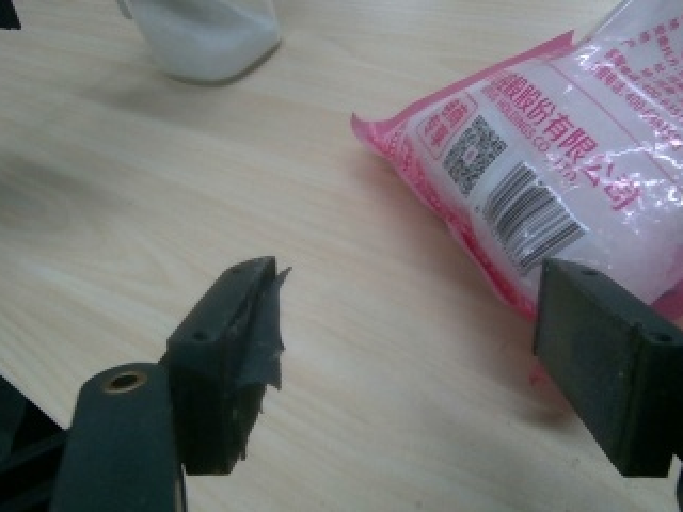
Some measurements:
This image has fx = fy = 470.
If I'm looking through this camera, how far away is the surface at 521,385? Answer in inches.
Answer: 5.6 inches
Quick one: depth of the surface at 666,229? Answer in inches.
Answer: 4.4 inches
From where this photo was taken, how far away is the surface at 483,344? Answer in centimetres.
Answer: 15.4 centimetres
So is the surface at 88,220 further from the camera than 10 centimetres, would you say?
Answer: yes
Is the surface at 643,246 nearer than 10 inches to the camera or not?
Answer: yes
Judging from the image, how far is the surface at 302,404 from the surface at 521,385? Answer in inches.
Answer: 2.8 inches
